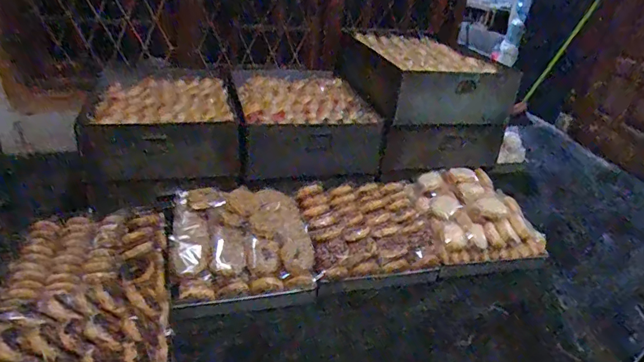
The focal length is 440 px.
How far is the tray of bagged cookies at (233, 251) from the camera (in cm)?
132.6
